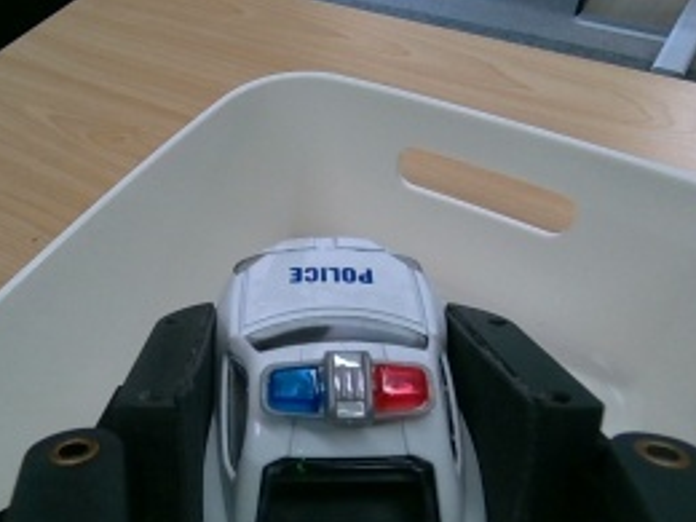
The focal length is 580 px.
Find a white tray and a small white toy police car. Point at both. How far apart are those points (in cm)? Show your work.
White tray: pixel (665, 295), depth ≈ 20.6 cm
Small white toy police car: pixel (346, 515), depth ≈ 7.6 cm
Gap in the image plane ≈ 13.3 cm
Depth gap = 20.6 - 7.6 = 13.0 cm
Distance = √(gap in the image plane² + depth gap²) = √(13.3² + 13.0²) = 18.6 cm
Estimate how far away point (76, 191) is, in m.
0.345
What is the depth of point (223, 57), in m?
0.416
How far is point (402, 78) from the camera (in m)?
0.381
